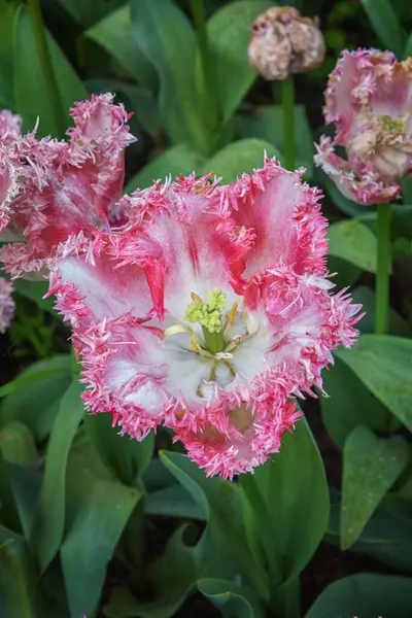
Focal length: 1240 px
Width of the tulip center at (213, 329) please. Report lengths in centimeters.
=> 2.9
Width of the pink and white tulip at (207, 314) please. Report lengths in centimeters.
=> 11.2
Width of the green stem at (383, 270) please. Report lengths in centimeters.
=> 0.7
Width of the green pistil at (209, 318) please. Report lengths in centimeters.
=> 1.5
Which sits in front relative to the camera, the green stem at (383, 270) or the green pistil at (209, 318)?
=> green pistil
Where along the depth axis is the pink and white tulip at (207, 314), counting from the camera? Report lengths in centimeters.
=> 48.5
